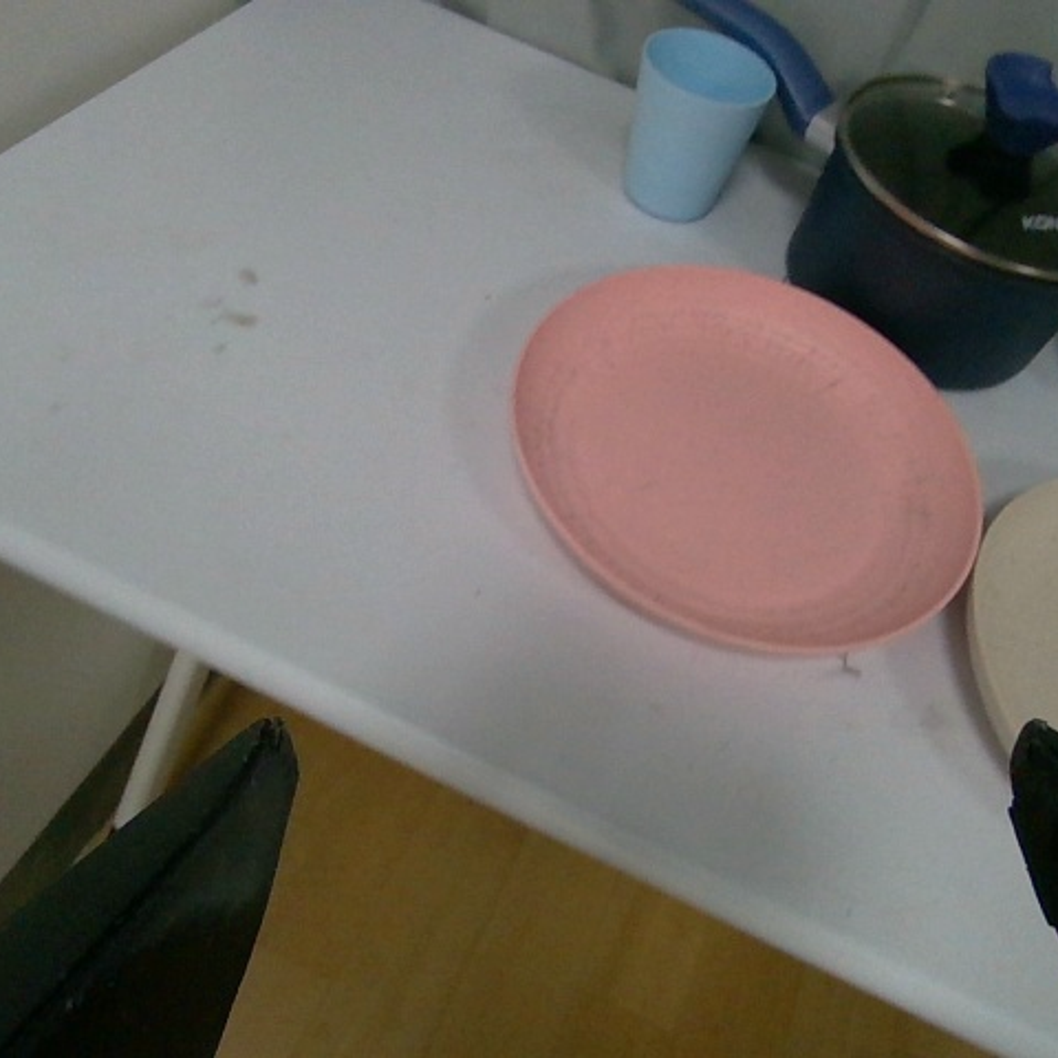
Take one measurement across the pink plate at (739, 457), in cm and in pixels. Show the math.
Real size: about 22.1 cm
Edges: (519, 370), (974, 552)
Size in the image = sqrt((974 - 519)^2 + (552 - 370)^2) = 490 px
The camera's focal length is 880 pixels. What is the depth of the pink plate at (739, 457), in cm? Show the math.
Depth = focal length * real size / size in the image = 880 * 22.1 / 490 = 39.7 cm
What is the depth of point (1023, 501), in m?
0.42
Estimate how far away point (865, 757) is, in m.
0.36
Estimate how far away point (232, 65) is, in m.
0.54
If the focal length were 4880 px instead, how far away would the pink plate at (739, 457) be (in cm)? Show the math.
Depth = focal length * real size / size in the image = 4880 * 22.1 / 490 = 220.1 cm
